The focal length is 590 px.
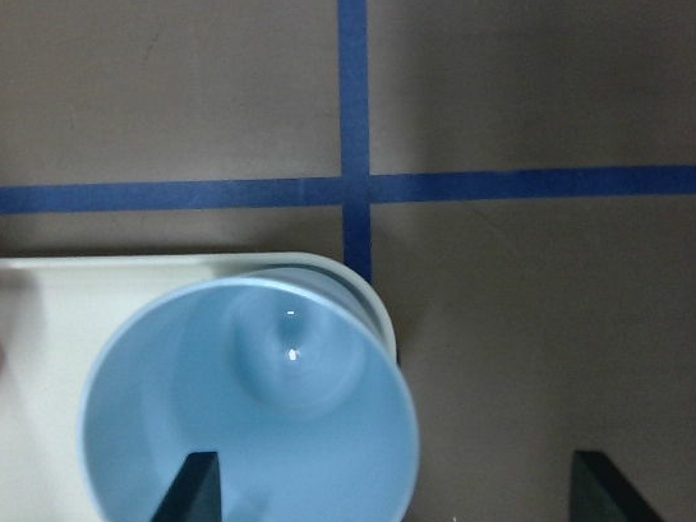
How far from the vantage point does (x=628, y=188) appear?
0.205 m

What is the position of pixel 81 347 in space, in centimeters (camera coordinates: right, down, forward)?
(-9.7, 3.2, 21.8)

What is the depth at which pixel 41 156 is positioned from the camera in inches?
8.29

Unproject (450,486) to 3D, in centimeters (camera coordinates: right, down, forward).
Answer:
(3.8, 8.5, 22.2)

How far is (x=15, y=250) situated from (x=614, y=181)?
0.704ft

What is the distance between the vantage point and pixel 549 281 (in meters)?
0.210

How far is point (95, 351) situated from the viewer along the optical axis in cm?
21.8

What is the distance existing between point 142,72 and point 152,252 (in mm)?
63

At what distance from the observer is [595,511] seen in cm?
13.1

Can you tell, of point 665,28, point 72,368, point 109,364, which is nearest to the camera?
point 109,364

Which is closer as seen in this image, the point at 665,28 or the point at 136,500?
the point at 136,500

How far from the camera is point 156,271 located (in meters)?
0.212

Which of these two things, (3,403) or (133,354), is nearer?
(133,354)

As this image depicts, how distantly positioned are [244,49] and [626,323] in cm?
16.5

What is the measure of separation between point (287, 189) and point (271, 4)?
0.063 m

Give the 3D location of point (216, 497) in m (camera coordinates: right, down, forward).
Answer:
(-0.032, 0.057, 0.144)

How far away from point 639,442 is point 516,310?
68 mm

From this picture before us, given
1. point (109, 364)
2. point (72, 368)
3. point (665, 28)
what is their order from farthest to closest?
point (72, 368) → point (665, 28) → point (109, 364)

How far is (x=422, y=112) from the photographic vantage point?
203 mm

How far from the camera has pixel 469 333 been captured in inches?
8.41

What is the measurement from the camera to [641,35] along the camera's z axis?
197 millimetres

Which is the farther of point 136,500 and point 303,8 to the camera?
point 303,8
